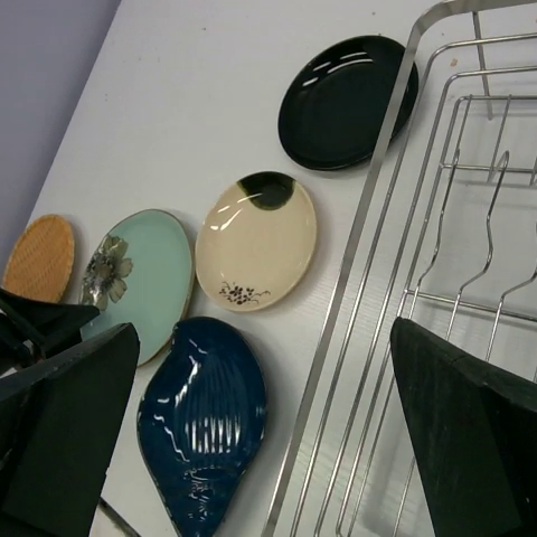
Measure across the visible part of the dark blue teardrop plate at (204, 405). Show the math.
Actual span ~ 17.1 cm
Edges: (164, 502), (240, 336)
Span in pixels = sqrt((240 - 164)**2 + (502 - 336)**2) = 183 px
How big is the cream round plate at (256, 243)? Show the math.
Actual span ~ 15.0 cm
Edges: (217, 303), (297, 182)
Span in pixels = sqrt((297 - 217)**2 + (303 - 182)**2) = 145 px
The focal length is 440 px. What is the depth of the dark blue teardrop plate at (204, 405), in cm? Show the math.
Distance from the camera = focal length * actual span / span in pixels = 440 * 17.1 / 183 = 41.1 cm
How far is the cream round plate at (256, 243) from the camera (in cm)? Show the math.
Distance from the camera = focal length * actual span / span in pixels = 440 * 15.0 / 145 = 45.5 cm
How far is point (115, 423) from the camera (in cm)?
12.9
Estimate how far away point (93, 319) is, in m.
0.57
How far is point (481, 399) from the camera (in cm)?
8.4
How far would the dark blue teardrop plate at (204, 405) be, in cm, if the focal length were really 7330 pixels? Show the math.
Distance from the camera = focal length * actual span / span in pixels = 7330 * 17.1 / 183 = 684.9 cm
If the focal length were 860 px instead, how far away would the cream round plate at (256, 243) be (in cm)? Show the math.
Distance from the camera = focal length * actual span / span in pixels = 860 * 15.0 / 145 = 89.0 cm
